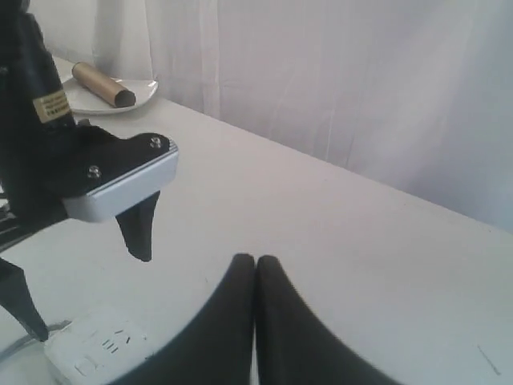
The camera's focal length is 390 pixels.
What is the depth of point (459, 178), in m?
0.665
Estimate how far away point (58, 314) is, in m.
0.436
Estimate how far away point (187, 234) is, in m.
0.550
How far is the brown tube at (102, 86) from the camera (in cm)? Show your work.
Real size ≈ 5.0 cm
Edge pixels: (97, 95), (109, 77)
Size in the image = √((109 − 97)² + (95 − 77)²) = 22 px
Distance from the camera = focal length × real size / size in the image = 390 × 5.0 / 22 = 88.6 cm
